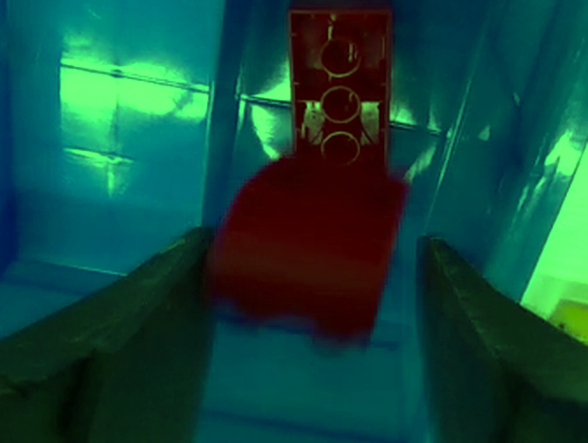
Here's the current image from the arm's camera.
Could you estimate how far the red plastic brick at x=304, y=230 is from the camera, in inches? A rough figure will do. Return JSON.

{"result_in": 6}

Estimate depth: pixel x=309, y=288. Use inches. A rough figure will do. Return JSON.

{"result_in": 5}

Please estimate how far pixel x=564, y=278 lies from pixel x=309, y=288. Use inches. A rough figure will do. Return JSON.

{"result_in": 7}

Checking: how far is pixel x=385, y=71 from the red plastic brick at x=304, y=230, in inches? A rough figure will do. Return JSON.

{"result_in": 3}

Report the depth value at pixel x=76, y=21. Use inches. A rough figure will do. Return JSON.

{"result_in": 9}

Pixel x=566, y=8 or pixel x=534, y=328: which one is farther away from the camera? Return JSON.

{"result": "pixel x=566, y=8"}

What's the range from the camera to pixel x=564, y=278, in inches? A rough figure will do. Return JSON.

{"result_in": 11}

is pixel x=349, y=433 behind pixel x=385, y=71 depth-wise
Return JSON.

{"result": true}

